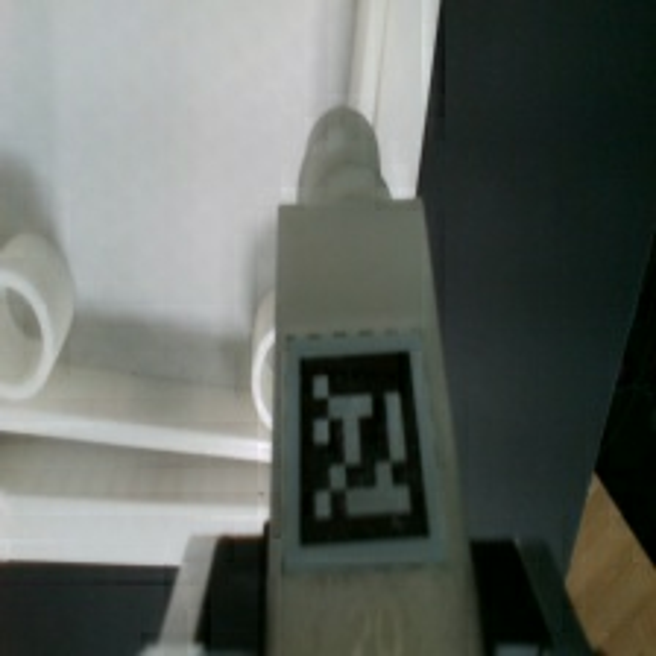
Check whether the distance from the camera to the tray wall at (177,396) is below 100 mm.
No.

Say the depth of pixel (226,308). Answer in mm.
225 mm.

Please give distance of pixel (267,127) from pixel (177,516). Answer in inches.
4.3 in.

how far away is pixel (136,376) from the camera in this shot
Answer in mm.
226 mm.

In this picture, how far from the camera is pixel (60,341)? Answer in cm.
20.0 cm.

